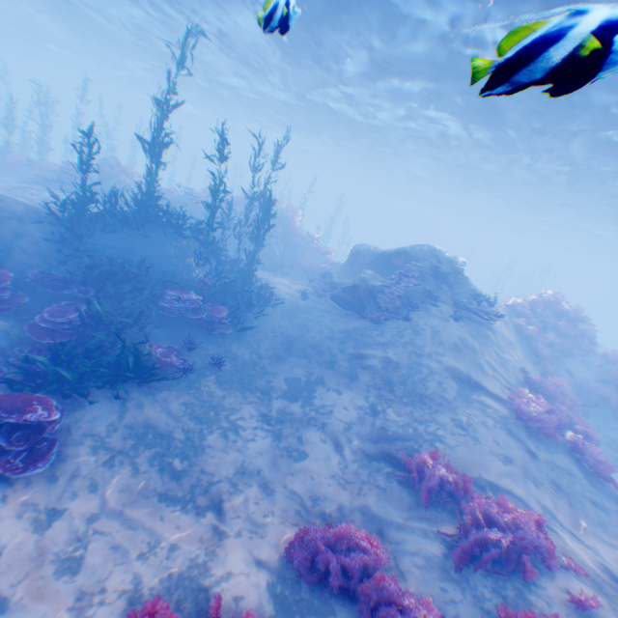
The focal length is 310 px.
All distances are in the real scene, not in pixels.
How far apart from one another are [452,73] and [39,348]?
19815 millimetres

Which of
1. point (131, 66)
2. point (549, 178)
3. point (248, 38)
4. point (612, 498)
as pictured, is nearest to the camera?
point (612, 498)

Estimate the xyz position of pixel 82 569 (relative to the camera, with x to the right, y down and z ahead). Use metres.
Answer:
(-3.57, 4.10, 4.87)

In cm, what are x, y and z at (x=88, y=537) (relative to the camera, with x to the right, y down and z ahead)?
(-378, 391, 530)

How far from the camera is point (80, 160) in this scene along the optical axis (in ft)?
32.0

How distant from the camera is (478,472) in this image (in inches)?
305

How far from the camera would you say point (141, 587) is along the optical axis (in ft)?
15.6

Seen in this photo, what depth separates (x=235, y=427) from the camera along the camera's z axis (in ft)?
26.1

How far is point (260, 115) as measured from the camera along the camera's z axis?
35094 millimetres

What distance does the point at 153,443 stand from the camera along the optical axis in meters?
7.00

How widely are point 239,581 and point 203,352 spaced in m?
6.02

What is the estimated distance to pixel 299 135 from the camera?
38.3m

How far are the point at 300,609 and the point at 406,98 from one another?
77.3 feet

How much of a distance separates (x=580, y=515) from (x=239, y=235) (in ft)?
49.0

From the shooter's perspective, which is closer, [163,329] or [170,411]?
[170,411]

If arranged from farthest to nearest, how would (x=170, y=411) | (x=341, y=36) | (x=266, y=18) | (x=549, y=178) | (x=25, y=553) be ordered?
1. (x=549, y=178)
2. (x=341, y=36)
3. (x=170, y=411)
4. (x=25, y=553)
5. (x=266, y=18)

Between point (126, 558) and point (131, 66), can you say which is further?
point (131, 66)

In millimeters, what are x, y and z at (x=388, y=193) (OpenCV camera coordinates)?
(15694, -22733, 60875)

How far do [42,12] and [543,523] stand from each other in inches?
1753

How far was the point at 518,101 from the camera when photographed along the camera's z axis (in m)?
15.5

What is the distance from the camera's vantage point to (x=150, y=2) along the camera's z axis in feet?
59.6

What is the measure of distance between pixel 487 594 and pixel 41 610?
674cm

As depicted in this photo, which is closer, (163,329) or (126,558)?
(126,558)
